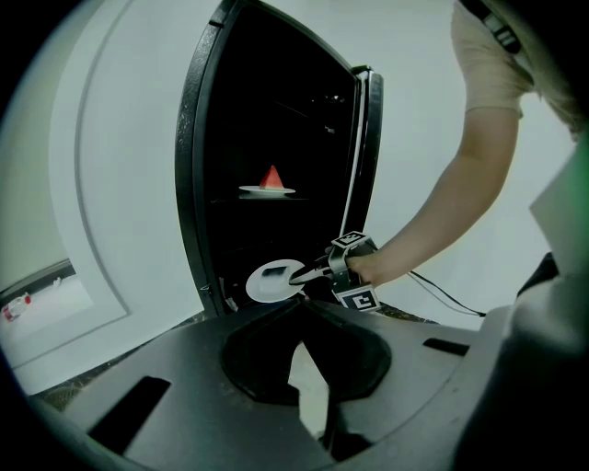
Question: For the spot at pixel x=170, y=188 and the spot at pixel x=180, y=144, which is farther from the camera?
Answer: The spot at pixel x=170, y=188.

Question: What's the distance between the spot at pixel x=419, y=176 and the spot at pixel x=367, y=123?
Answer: 42.6 cm.

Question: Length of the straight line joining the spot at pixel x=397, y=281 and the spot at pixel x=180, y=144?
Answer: 94.5 cm.

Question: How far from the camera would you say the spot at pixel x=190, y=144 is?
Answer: 11.6 cm.

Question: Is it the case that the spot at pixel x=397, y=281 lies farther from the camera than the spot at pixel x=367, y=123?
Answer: Yes.

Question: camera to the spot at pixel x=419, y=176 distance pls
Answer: 47.6 cm.

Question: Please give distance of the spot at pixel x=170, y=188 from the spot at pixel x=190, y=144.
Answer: 37.4 cm.

